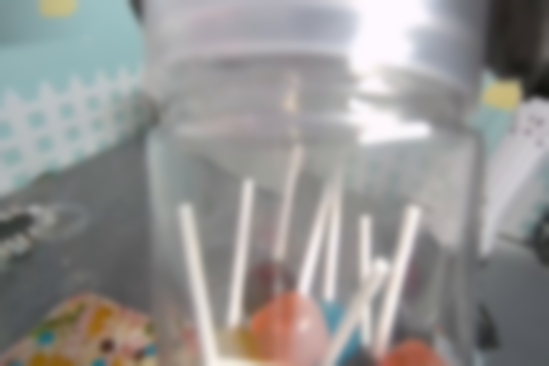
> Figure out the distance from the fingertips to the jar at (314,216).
5.7 cm.
